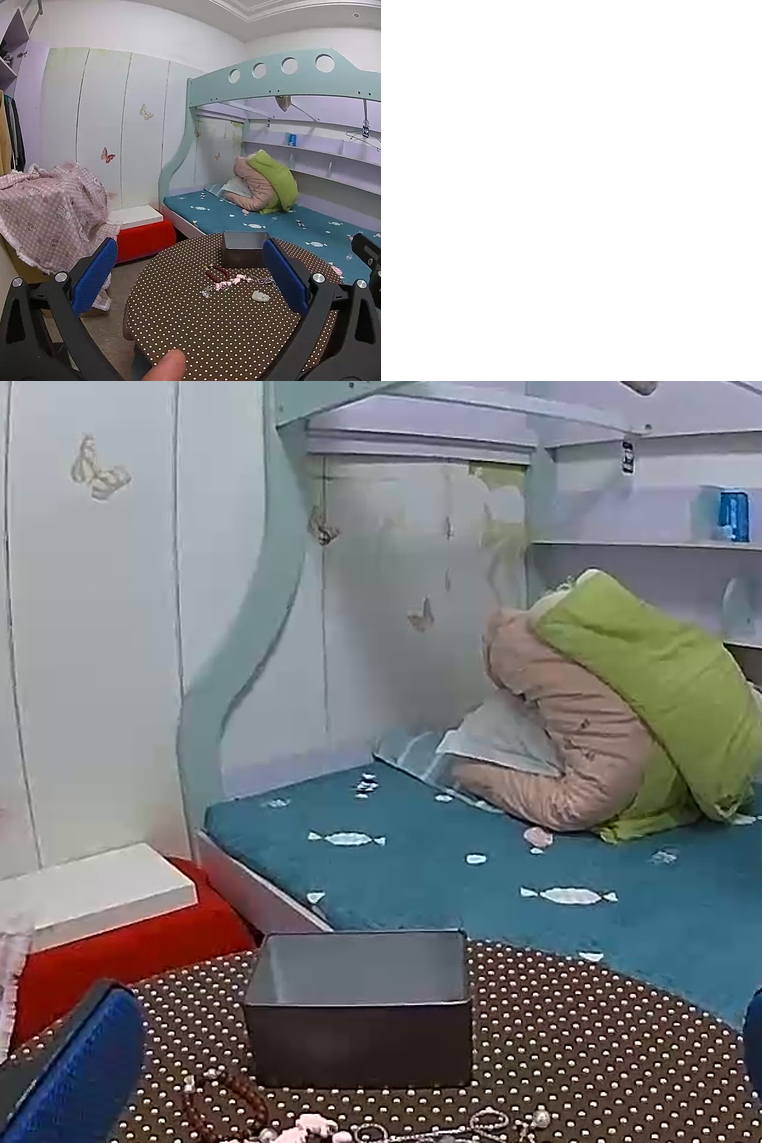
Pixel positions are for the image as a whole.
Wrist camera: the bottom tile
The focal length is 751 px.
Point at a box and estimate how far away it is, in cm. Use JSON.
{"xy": [359, 1008], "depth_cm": 43.5}
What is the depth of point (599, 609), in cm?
162.0
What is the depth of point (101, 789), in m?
1.596
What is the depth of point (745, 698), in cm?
157.4
